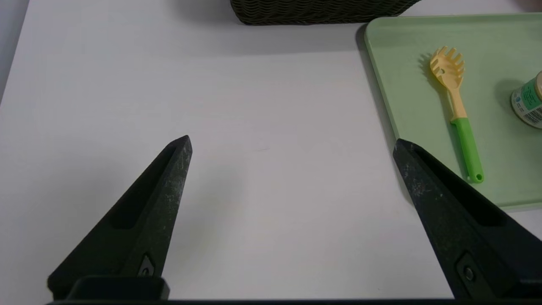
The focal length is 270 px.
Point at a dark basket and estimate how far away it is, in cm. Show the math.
Position in the image: (256, 12)
Edges: (235, 12), (402, 12)
Size in the image = 402 - 235 = 167 px
Physical size ~ 22.4 cm
Distance from the camera = focal length * physical size / size in the image = 270 * 22.4 / 167 = 36.2 cm
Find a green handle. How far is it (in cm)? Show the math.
Position in the image: (462, 123)
Edges: (459, 118), (480, 182)
Size in the image = sqrt((480 - 459)**2 + (182 - 118)**2) = 67 px
Physical size ~ 7.4 cm
Distance from the camera = focal length * physical size / size in the image = 270 * 7.4 / 67 = 29.8 cm
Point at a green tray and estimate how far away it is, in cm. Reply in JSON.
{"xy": [497, 39], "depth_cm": 38.0}
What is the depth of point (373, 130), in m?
0.312
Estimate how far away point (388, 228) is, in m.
0.270
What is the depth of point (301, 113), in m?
0.314
